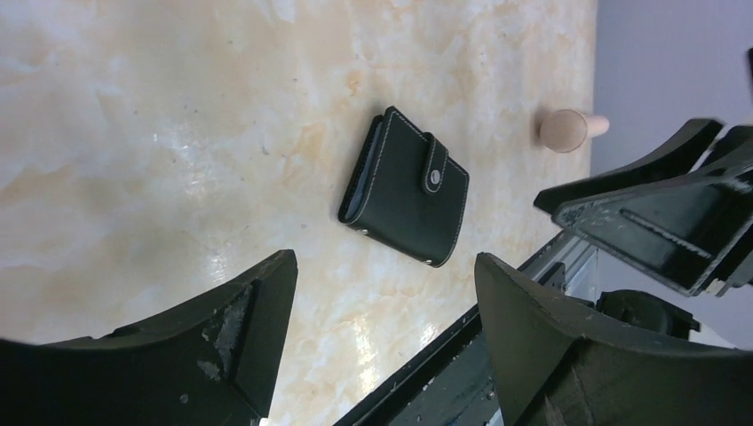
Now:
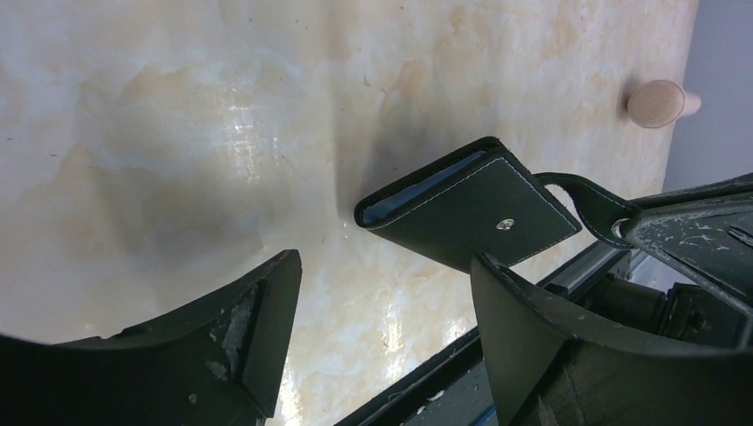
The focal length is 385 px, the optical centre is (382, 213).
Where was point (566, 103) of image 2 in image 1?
[477, 140]
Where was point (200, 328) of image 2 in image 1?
on the gripper
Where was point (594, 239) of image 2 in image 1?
[526, 258]
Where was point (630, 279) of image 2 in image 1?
[566, 290]
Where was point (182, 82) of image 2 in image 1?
[66, 179]
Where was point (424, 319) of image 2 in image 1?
[355, 362]
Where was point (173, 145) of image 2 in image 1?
[60, 238]
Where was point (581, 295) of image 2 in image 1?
hidden
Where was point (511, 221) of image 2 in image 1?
moved
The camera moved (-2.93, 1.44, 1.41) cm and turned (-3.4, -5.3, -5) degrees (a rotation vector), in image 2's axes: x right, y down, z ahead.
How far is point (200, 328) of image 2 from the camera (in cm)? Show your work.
Same point in image 1: it moves with the camera, so can't triangulate
Depth by eye ≈ 7.5 cm
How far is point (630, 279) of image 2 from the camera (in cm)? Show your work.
Same point in image 1: (566, 290)
Lens distortion: small
Without the rotation = (566, 290) rotated by (3.4, 5.3, 5) degrees = (603, 288)
Disparity in x = 603 - 630 = -27 px
Pixels from centre = 603 - 382 = 221 px
Depth = (focal length × move right - pixels from centre × move ahead) / disparity = (385 × (-2.93) - 221 × 1.41) / (-27) = (-1128.05 - 311.61) / (-27) = -1439.66 / (-27) = 53.3 cm
